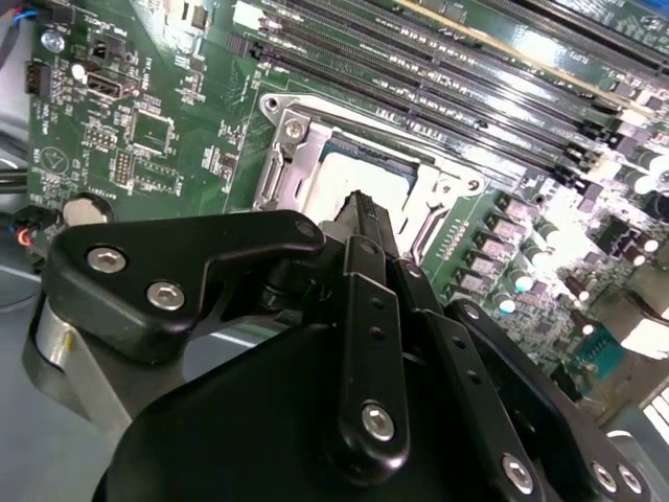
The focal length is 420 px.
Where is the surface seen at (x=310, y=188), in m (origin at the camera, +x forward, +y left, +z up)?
(0.182, 0.010, 0.026)

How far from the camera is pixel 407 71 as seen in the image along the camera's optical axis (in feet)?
0.533

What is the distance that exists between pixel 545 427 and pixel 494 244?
11.1cm

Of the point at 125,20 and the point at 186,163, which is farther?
the point at 186,163

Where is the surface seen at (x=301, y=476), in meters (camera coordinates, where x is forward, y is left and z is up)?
(0.060, 0.005, -0.033)

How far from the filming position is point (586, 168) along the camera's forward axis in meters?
0.167

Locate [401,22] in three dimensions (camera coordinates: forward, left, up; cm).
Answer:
(15.4, -2.6, 8.5)

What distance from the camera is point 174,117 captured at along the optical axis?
17.6 centimetres

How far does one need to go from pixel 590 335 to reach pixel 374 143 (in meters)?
0.161

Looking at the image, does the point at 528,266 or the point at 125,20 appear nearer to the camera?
the point at 125,20

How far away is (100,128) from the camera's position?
0.179 m

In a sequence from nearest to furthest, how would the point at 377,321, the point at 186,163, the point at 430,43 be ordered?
the point at 377,321
the point at 430,43
the point at 186,163

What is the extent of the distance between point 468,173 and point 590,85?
5.7cm

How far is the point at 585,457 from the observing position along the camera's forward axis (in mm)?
82

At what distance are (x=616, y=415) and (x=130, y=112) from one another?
0.275 m

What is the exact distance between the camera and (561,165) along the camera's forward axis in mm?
176

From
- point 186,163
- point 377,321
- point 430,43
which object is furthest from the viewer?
point 186,163

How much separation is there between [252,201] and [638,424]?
8.40 inches

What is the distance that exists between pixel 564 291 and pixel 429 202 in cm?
9.2

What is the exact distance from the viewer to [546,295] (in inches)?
8.40

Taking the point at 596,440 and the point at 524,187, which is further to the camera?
the point at 524,187

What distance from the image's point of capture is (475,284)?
0.668ft

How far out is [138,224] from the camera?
0.282 feet
